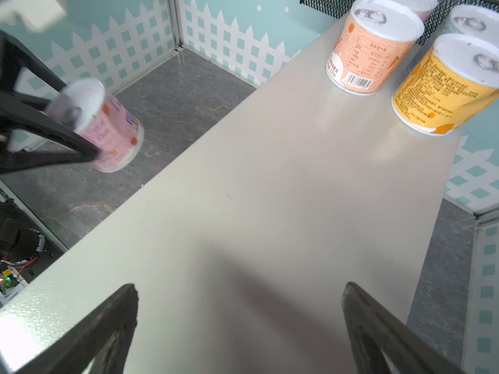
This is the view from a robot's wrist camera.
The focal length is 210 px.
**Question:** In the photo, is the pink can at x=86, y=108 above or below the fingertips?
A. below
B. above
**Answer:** B

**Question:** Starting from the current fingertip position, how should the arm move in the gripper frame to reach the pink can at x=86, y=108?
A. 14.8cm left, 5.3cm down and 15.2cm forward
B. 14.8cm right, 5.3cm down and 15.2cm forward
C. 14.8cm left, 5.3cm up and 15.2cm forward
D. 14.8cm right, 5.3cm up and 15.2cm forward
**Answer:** C

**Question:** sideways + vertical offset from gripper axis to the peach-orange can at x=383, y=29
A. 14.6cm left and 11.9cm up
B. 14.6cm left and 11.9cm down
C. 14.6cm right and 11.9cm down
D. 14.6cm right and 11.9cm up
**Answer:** D

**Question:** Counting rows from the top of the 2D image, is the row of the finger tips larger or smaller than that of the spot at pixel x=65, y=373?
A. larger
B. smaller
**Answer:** B

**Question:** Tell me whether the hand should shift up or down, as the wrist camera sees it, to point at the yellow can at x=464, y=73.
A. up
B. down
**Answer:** A

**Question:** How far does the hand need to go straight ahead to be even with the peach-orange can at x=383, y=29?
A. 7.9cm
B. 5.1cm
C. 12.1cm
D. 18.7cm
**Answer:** D

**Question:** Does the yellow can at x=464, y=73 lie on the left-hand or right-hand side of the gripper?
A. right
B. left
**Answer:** A

